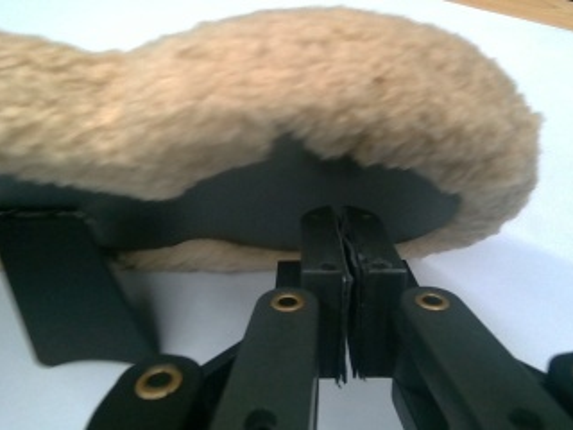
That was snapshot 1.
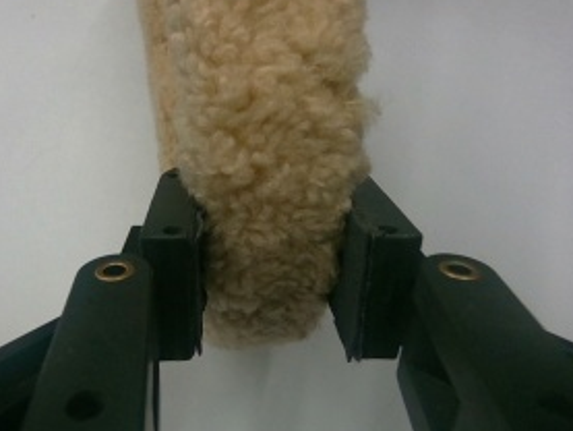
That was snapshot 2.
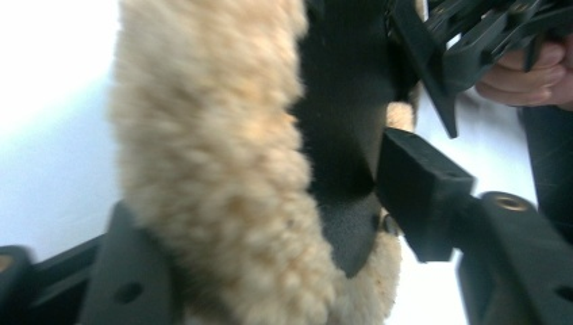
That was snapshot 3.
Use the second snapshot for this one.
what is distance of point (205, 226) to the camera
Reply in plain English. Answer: Its depth is about 3.6in.
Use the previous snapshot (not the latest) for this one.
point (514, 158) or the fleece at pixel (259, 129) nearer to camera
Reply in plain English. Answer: The fleece at pixel (259, 129) is closest.
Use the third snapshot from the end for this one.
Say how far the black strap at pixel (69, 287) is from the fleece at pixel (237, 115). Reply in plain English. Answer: 4.3in
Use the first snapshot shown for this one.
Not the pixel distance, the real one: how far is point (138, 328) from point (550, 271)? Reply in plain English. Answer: That's roughly 7.2in.
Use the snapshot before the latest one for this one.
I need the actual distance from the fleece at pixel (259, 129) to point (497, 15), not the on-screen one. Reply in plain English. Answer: ~7.9in
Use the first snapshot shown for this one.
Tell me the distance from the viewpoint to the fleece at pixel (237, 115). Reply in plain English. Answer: The fleece at pixel (237, 115) sits about 2.7in away.
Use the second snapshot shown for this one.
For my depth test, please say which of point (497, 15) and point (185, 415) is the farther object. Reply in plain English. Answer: It's point (497, 15).
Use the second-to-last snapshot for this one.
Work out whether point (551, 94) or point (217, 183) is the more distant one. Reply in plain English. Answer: That would be point (551, 94).
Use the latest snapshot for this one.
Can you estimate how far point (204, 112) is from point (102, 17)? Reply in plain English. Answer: Somewhere around 4.3in.
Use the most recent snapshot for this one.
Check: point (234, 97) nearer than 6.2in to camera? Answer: Yes
